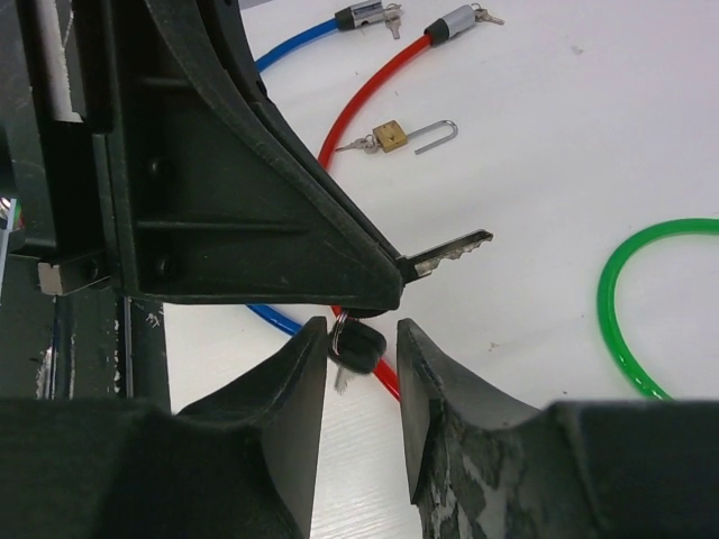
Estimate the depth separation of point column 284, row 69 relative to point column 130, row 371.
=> approx. 0.148 metres
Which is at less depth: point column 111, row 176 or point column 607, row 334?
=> point column 111, row 176
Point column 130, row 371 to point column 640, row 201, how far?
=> approx. 0.480 metres
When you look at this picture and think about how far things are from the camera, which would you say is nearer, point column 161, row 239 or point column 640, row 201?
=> point column 161, row 239
